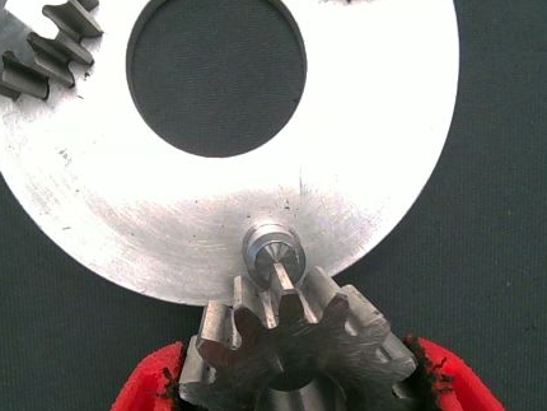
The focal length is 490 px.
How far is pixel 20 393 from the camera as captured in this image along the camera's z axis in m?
0.143

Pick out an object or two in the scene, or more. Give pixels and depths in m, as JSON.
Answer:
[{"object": "flat round silver plate", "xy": [351, 173], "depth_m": 0.141}, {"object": "small silvery-grey metal spur gear", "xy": [298, 410], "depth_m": 0.088}]

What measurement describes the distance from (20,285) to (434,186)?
0.126 m

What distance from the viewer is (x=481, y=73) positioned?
0.481ft

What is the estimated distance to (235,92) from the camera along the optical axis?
0.143 m

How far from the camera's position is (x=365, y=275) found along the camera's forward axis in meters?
0.148

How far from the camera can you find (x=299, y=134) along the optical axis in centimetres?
14.0

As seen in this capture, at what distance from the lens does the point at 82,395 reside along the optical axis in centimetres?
14.4

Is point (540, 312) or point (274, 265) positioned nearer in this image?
point (274, 265)

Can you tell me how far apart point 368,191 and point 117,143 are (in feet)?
0.235

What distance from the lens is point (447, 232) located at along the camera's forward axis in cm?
14.9

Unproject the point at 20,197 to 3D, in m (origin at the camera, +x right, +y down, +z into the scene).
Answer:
(-0.071, -0.002, 0.134)

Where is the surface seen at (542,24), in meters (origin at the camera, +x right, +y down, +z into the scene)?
(0.077, -0.052, 0.147)

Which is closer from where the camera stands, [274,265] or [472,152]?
[274,265]

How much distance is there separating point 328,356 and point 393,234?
2.96 inches

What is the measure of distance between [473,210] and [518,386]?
0.058 m

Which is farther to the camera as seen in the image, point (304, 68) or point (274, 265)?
point (304, 68)

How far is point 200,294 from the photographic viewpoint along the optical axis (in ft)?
0.458
